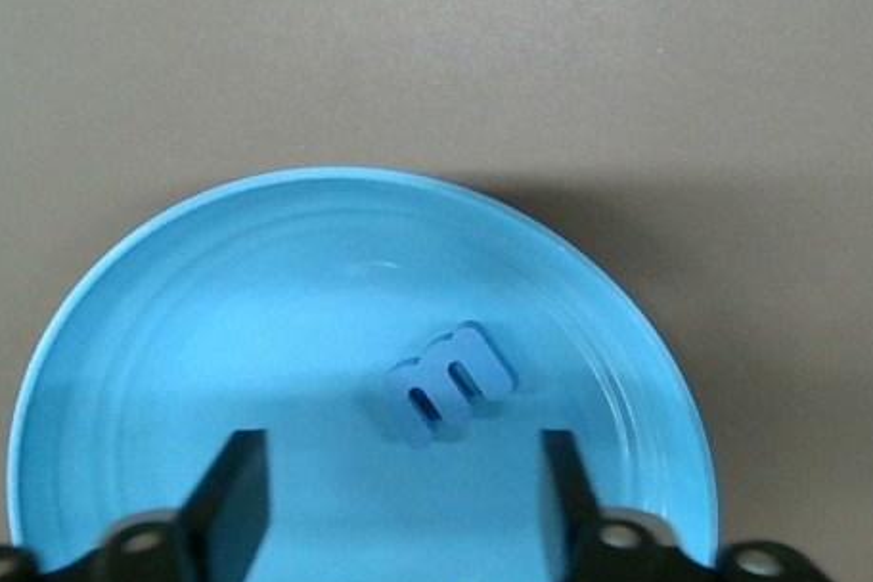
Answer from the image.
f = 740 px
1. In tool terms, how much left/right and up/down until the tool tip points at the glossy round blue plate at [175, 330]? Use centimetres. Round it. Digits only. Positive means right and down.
[-7, -2]
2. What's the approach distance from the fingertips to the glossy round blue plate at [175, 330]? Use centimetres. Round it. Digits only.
5
